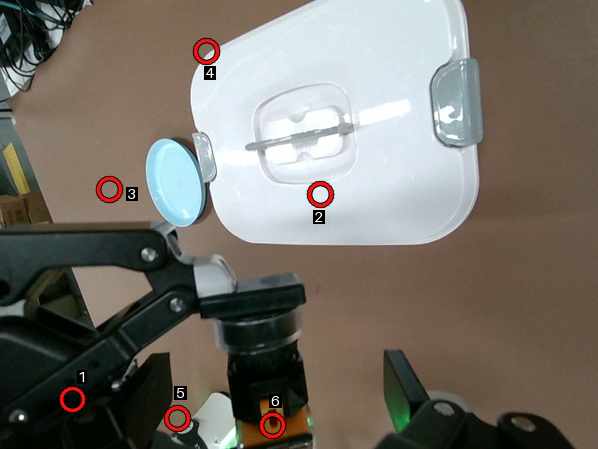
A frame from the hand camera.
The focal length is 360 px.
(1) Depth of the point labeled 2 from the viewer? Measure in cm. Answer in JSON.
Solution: {"answer_cm": 39.6}
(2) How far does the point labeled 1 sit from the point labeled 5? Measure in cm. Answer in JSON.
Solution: {"answer_cm": 105.3}
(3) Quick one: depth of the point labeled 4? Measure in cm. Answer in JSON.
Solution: {"answer_cm": 62.8}
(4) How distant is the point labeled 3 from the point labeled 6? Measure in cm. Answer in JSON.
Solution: {"answer_cm": 89.2}
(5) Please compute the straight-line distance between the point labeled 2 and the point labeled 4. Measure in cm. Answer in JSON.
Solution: {"answer_cm": 40.1}
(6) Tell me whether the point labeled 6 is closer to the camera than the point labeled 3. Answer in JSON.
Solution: {"answer": true}
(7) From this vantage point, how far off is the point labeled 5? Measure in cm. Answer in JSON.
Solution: {"answer_cm": 110.7}
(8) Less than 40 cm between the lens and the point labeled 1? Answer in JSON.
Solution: {"answer": true}
